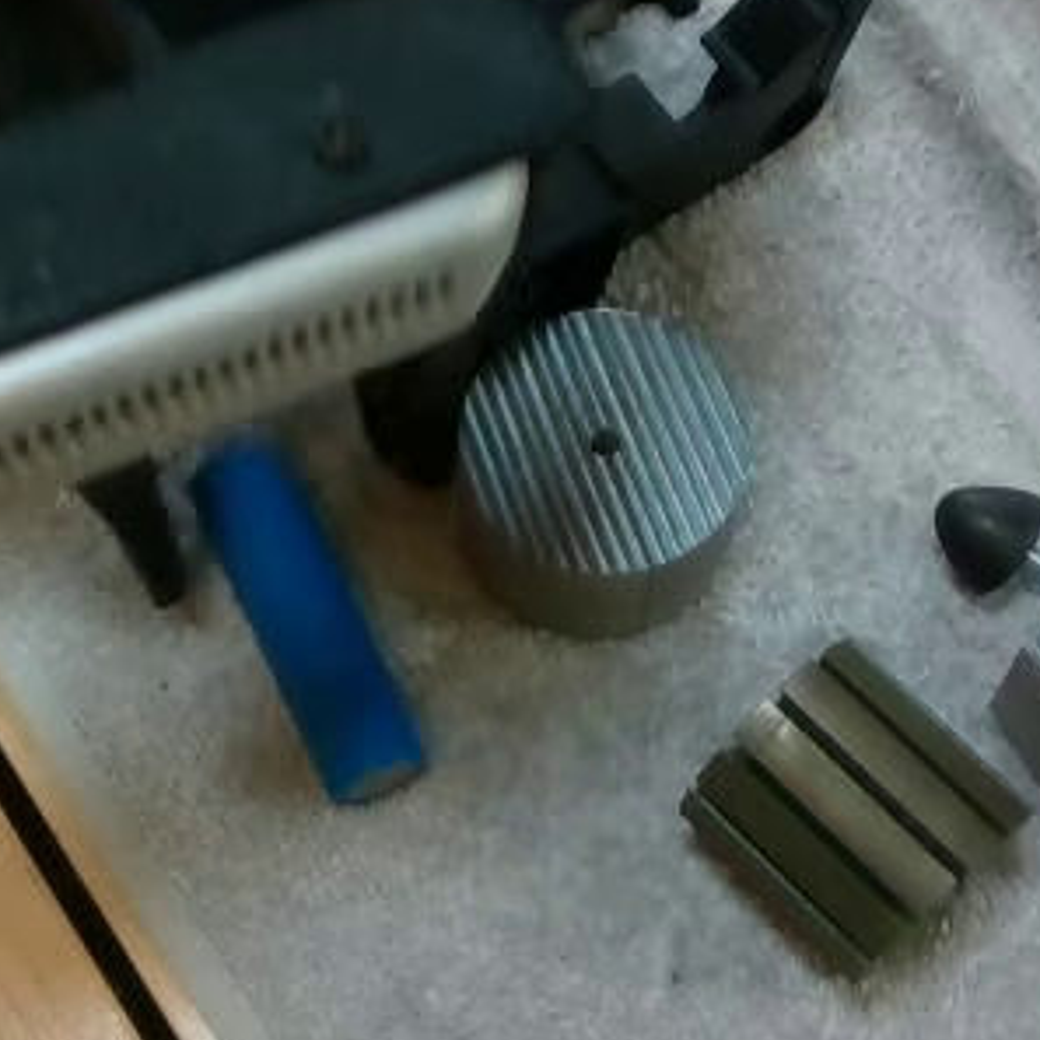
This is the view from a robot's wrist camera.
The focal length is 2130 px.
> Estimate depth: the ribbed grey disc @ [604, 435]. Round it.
36 cm
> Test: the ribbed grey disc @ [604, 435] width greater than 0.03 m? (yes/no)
Yes
